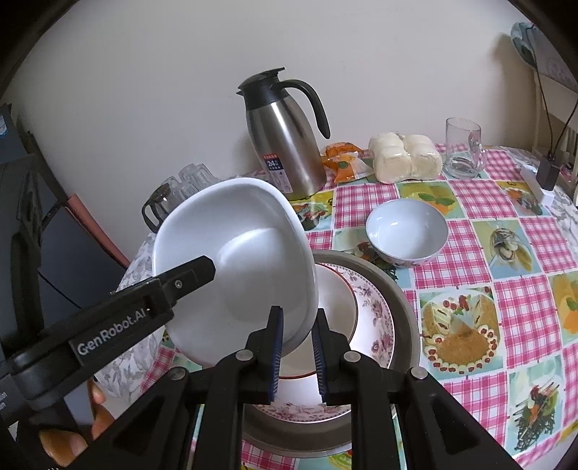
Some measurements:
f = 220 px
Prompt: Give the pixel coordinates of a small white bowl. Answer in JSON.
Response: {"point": [405, 231]}

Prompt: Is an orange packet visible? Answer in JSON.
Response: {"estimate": true}

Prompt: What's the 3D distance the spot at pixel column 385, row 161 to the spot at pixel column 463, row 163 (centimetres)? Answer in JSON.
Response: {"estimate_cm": 18.1}

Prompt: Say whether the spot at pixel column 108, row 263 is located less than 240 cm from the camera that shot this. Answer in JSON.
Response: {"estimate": true}

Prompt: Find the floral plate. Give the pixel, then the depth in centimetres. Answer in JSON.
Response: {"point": [376, 318], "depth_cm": 21.6}

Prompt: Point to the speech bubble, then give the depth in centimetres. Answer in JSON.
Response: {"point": null, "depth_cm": null}

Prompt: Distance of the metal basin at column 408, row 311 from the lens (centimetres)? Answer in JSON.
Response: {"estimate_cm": 19.4}

